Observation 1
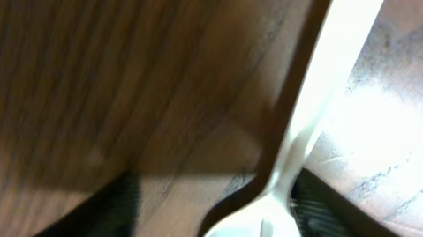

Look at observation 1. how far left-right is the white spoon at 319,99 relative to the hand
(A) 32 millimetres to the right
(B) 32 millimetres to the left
(A)
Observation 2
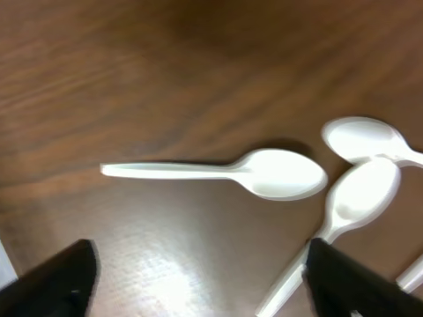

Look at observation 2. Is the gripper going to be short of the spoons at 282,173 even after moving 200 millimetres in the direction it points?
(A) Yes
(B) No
(B)
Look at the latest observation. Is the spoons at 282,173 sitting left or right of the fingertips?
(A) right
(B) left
(A)
